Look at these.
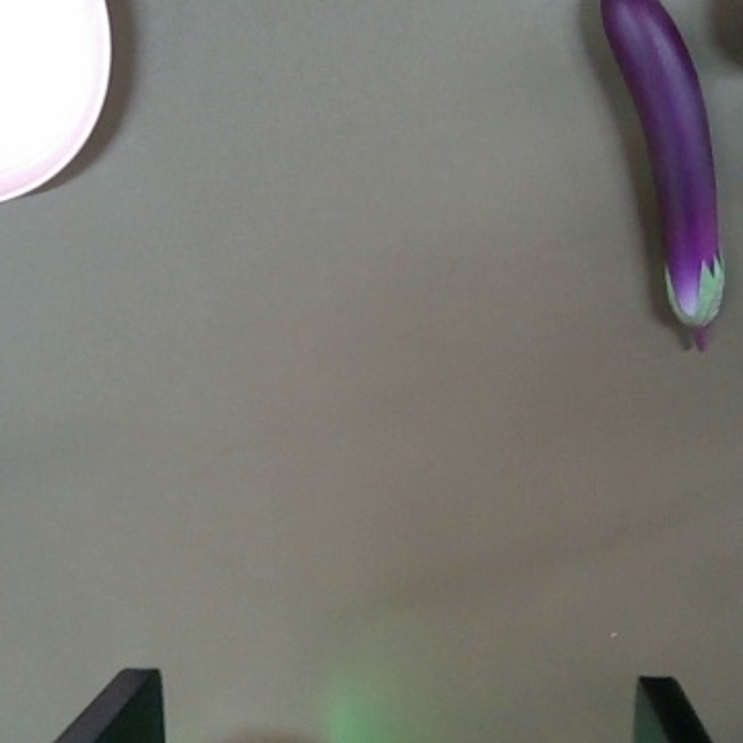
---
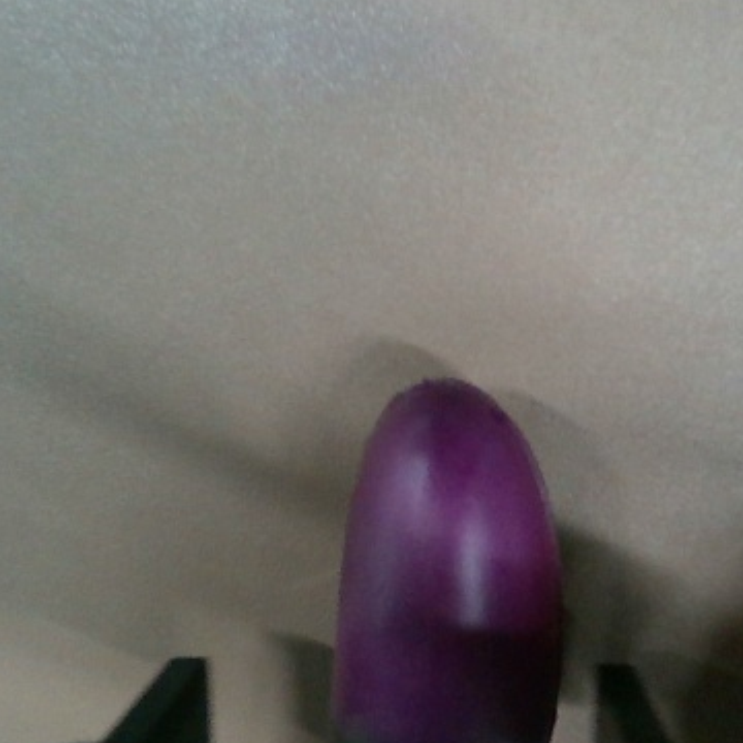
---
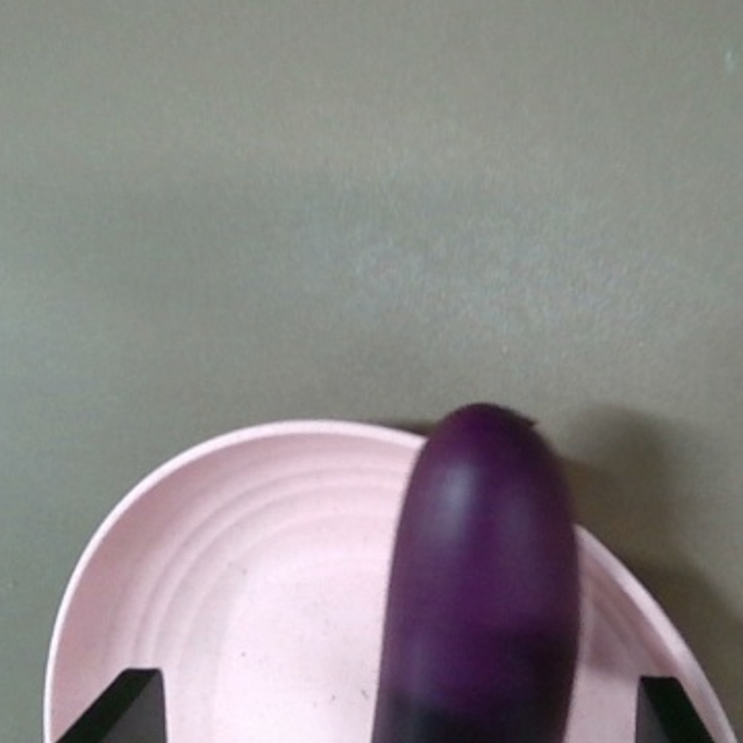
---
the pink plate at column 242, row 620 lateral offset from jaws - 4.9 centimeters to the left
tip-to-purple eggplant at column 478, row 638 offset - 1.5 centimeters to the right; 2.6 centimeters up; 2.1 centimeters back
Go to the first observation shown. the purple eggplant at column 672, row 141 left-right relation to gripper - right
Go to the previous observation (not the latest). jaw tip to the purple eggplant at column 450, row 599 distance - 5.6 centimeters
